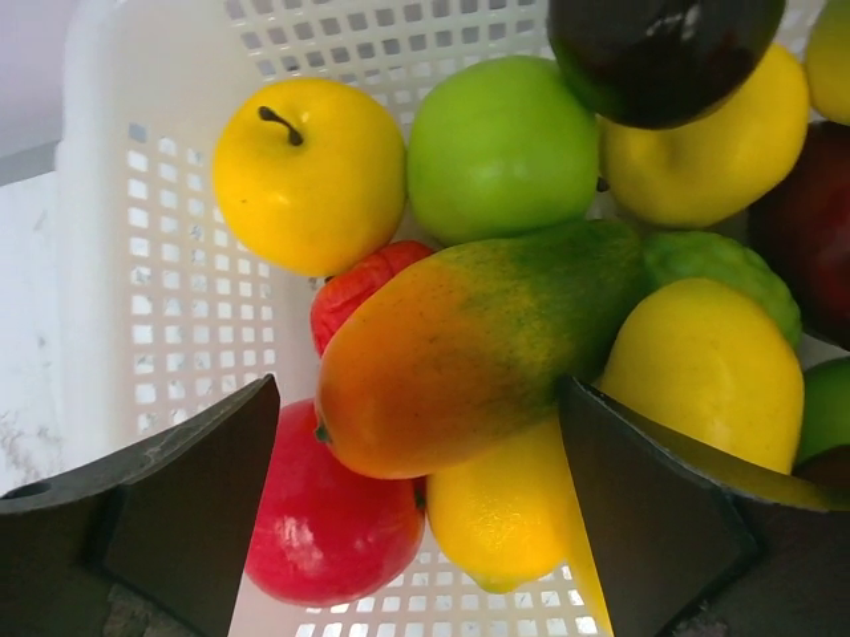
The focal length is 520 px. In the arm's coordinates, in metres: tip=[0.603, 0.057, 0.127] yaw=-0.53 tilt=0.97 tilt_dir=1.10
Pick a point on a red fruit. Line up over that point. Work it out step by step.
Red fruit: at (347, 291)
Spot straight below the gripper: (416, 392)
Error right in the image ≈ -0.029 m
Error up in the image ≈ 0.036 m
Image right, in the arm's axes = (cos(yaw), sin(yaw)) = (cos(-0.53), sin(-0.53)) = (0.863, -0.506)
Image up, in the arm's axes = (-sin(yaw), cos(yaw)) = (0.506, 0.863)
Move = error right × image right + error up × image up = -0.029 × (0.863, -0.506) + 0.036 × (0.506, 0.863) = (-0.007, 0.046) m
New position = tip + move = (0.603, 0.057) + (-0.007, 0.046) = (0.596, 0.103) m
Distance to move = √((-0.007)² + 0.046²) = 0.047 m
Lined up before the move (within 0.02 m)? 0.047 ≥ 0.02, so no
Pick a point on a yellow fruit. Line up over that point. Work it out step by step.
Yellow fruit: at (700, 361)
Spot straight below the gripper: (416, 392)
Error right in the image ≈ 0.073 m
Error up in the image ≈ 0.008 m
Image right, in the arm's axes = (cos(yaw), sin(yaw)) = (cos(-0.53), sin(-0.53)) = (0.863, -0.506)
Image up, in the arm's axes = (-sin(yaw), cos(yaw)) = (0.506, 0.863)
Move = error right × image right + error up × image up = 0.073 × (0.863, -0.506) + 0.008 × (0.506, 0.863) = (0.067, -0.030) m
New position = tip + move = (0.603, 0.057) + (0.067, -0.030) = (0.670, 0.027) m
Distance to move = √(0.067² + (-0.030)²) = 0.073 m
Lined up before the move (within 0.02 m)? 0.073 ≥ 0.02, so no
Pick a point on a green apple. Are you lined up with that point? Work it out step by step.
Green apple: at (502, 155)
Spot straight below the gripper: (416, 392)
Error right in the image ≈ 0.027 m
Error up in the image ≈ 0.080 m
Image right, in the arm's axes = (cos(yaw), sin(yaw)) = (cos(-0.53), sin(-0.53)) = (0.863, -0.506)
Image up, in the arm's axes = (-sin(yaw), cos(yaw)) = (0.506, 0.863)
Move = error right × image right + error up × image up = 0.027 × (0.863, -0.506) + 0.080 × (0.506, 0.863) = (0.064, 0.055) m
New position = tip + move = (0.603, 0.057) + (0.064, 0.055) = (0.667, 0.112) m
Distance to move = √(0.064² + 0.055²) = 0.084 m
Lined up (within 0.02 m)? 0.084 ≥ 0.02, so no
